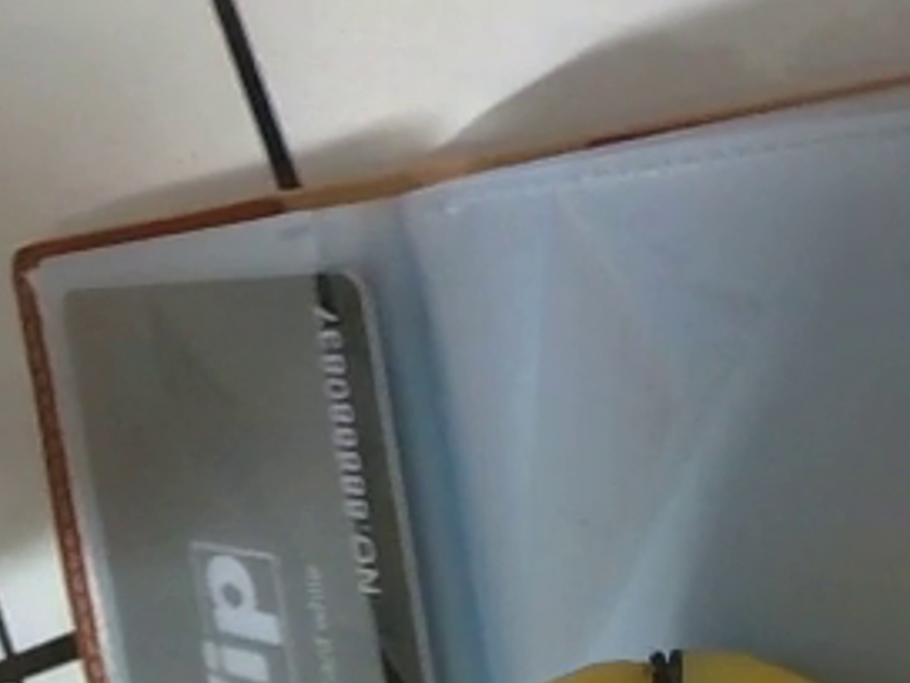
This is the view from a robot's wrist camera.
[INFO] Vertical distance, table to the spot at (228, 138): 0.0 centimetres
